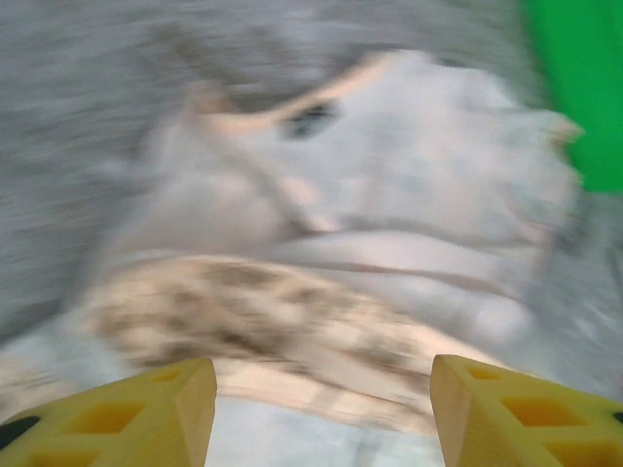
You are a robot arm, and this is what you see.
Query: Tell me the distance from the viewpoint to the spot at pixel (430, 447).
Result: Roughly 10.0 inches
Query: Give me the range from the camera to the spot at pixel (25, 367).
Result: Roughly 6.7 inches
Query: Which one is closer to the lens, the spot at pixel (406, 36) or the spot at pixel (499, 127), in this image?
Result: The spot at pixel (406, 36)
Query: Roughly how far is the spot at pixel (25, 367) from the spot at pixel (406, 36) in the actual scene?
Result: Roughly 14.2 inches
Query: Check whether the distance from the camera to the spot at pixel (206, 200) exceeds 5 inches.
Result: Yes
